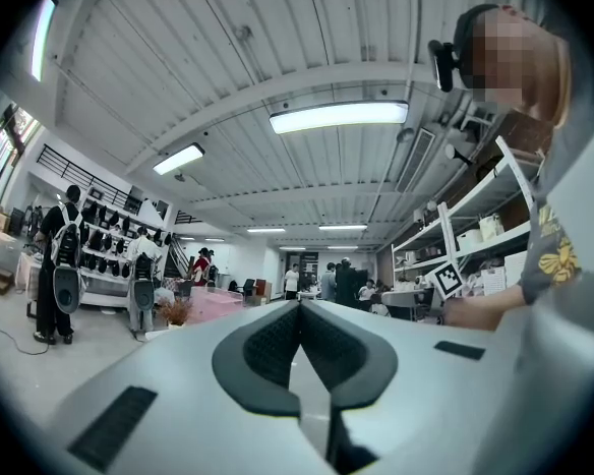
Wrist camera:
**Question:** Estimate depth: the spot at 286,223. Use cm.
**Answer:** 492

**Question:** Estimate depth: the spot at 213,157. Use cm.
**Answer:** 215

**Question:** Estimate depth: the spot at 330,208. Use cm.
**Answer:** 365

